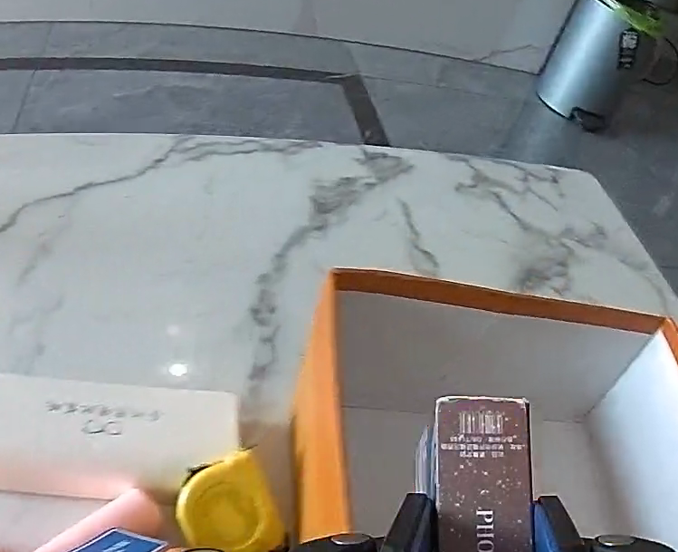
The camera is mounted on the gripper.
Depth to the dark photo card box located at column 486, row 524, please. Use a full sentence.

The camera sees the dark photo card box located at column 486, row 524 at a depth of 12.6cm.

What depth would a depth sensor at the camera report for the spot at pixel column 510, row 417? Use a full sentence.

The spot at pixel column 510, row 417 lies at roughly 14.0cm from the camera.

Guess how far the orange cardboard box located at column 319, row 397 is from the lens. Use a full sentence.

The picture puts the orange cardboard box located at column 319, row 397 at a depth of 29.9cm.

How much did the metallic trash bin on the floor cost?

The photo can't tell us what the bin cost.

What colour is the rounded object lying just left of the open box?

Yellow

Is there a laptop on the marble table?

No, there is no laptop to be seen on the table.

